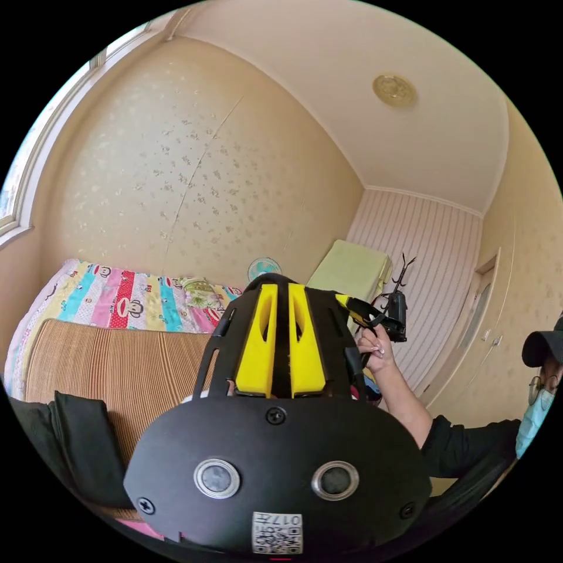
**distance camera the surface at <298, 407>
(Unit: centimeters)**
The camera is 5 centimeters from the surface at <298, 407>.

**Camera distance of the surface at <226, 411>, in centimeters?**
Estimated at 5 centimeters.

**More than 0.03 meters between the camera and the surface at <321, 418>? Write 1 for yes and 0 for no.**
1

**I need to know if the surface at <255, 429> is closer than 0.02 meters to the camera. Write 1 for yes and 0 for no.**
0

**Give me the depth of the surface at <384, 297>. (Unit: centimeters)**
It's 219 centimeters away.

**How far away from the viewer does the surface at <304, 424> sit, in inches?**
The depth is 2 inches.

